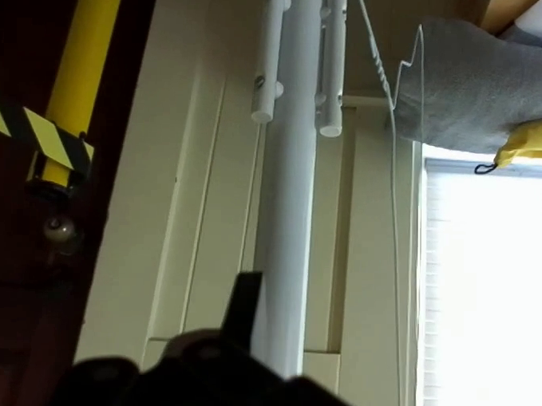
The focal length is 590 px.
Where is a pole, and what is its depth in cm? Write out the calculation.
Position in the image: (290, 134)
Endpoints: (265, 150), (314, 153)
Size in the image = sqrt((314 - 265)**2 + (153 - 150)**2) = 49 px
Physical size ~ 3.5 cm
Distance from the camera = focal length * physical size / size in the image = 590 * 3.5 / 49 = 42.1 cm
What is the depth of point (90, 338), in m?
0.971
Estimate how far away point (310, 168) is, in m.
0.418
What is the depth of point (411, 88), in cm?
89.9
